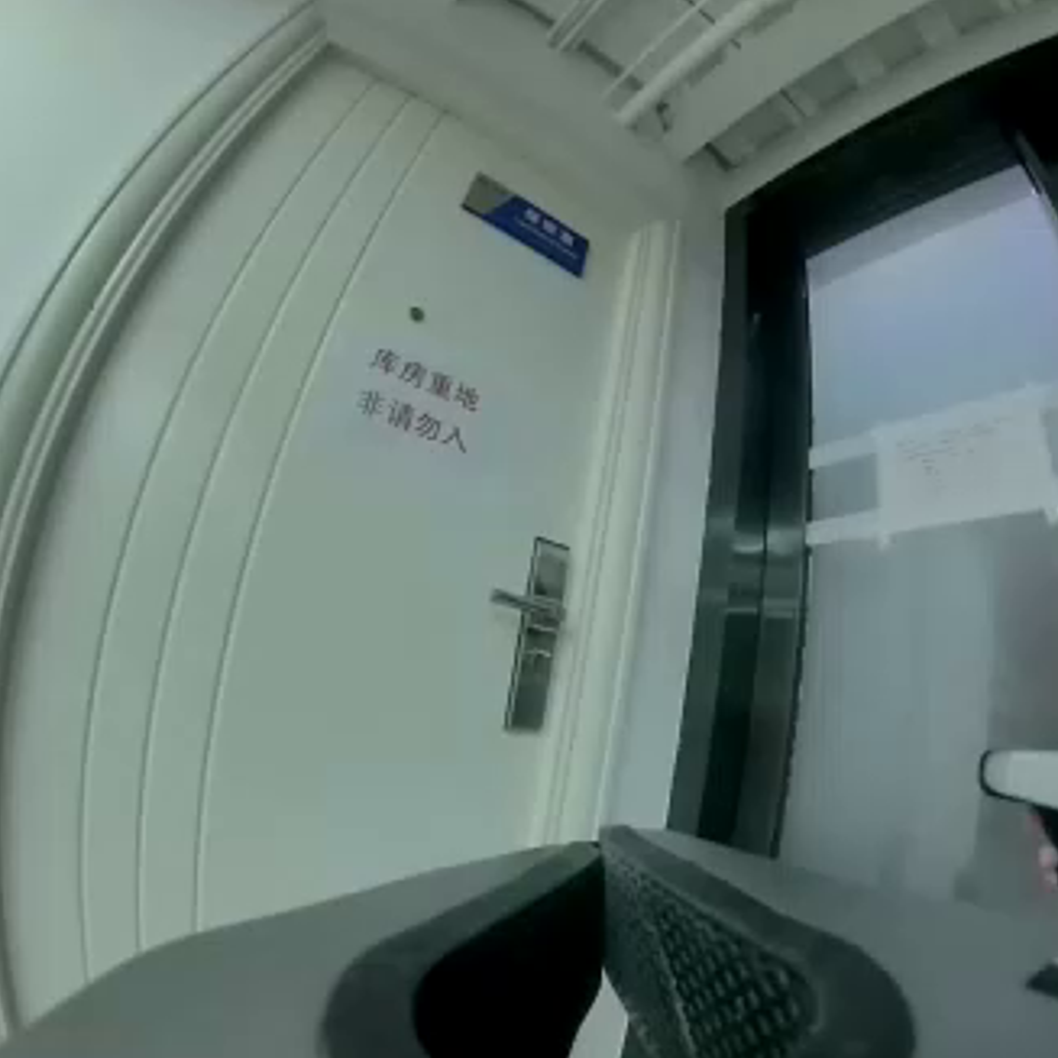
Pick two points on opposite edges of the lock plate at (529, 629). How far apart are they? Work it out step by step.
Actual size: about 29.2 cm
Edges: (530, 564), (530, 729)
Size in pixels = 729 - 564 = 165 px
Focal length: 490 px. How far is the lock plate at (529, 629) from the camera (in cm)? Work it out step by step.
Depth = focal length * actual size / size in pixels = 490 * 29.2 / 165 = 86.7 cm
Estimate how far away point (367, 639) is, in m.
0.68
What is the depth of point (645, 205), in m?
1.10
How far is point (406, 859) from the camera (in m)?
0.68
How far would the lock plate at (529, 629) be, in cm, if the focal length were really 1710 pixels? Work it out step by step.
Depth = focal length * actual size / size in pixels = 1710 * 29.2 / 165 = 302.6 cm
